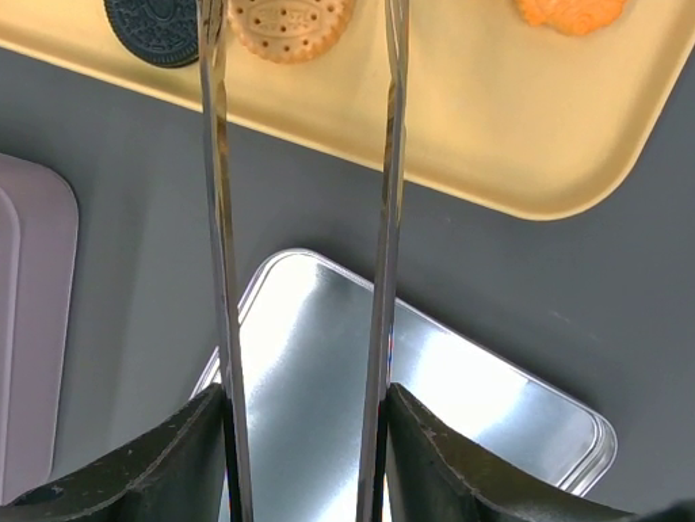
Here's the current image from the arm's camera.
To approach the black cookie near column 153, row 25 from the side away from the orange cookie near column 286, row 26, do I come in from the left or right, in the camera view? Left.
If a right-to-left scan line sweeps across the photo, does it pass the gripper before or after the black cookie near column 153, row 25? Before.
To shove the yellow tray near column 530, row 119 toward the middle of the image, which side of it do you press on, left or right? Right.
